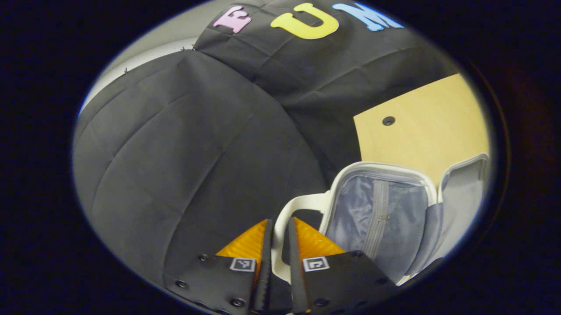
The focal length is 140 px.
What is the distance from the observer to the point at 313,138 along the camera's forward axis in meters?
1.188

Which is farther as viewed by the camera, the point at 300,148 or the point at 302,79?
the point at 300,148

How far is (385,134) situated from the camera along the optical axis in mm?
435

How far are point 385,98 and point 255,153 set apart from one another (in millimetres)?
881

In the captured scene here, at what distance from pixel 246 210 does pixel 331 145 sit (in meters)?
0.932

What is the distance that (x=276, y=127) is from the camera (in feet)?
3.036

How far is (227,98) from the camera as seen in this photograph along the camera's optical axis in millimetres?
718

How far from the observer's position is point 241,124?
28.88 inches

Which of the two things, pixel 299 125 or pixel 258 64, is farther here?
pixel 299 125

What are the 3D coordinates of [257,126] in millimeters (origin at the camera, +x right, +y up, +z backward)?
(-136, 227, -807)

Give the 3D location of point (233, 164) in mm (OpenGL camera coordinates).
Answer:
(-211, -24, -618)

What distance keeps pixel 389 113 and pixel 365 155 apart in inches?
10.97

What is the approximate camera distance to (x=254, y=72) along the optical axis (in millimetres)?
844

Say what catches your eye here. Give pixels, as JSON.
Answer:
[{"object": "pale wooden tabletop", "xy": [420, 135]}, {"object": "small white hard-shell suitcase", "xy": [382, 168]}]

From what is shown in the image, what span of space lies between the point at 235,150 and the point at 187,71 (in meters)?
0.680

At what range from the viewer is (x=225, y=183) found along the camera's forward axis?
557 mm

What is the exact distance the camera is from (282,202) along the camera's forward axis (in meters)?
0.733

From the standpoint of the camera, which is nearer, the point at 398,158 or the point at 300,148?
the point at 398,158
